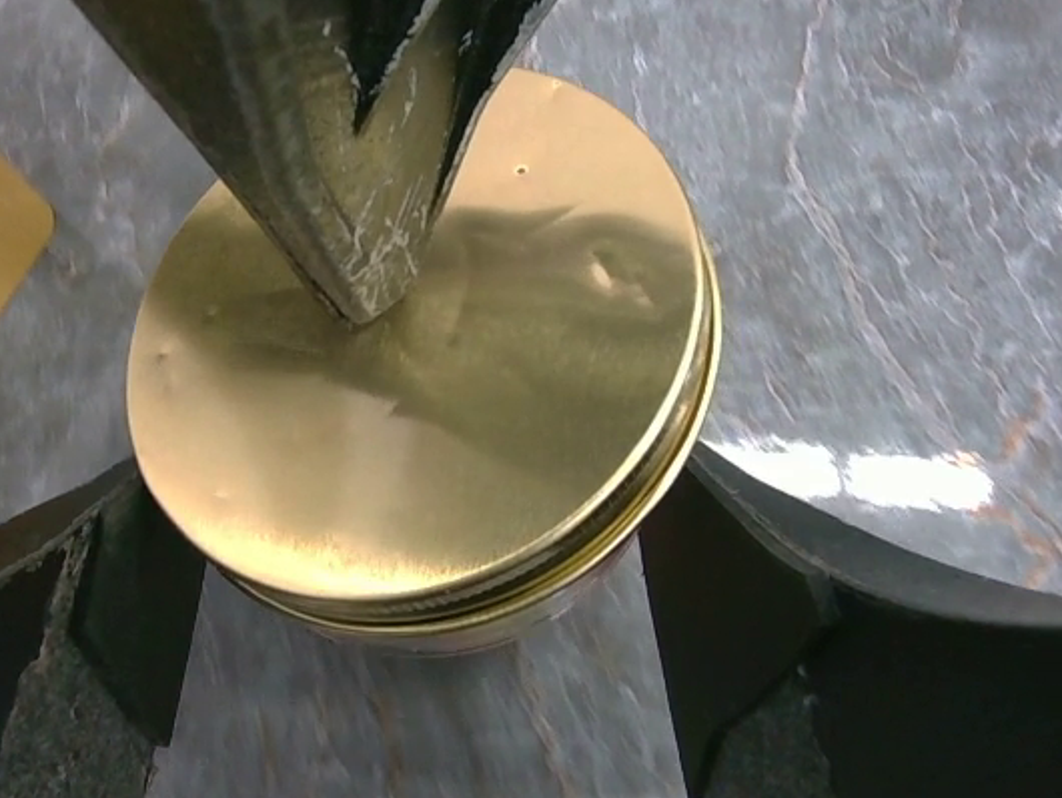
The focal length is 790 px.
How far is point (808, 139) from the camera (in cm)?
19.9
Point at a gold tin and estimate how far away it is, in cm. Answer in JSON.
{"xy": [413, 482], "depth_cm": 9.2}
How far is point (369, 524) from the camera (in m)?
0.09
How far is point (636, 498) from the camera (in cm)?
9.1
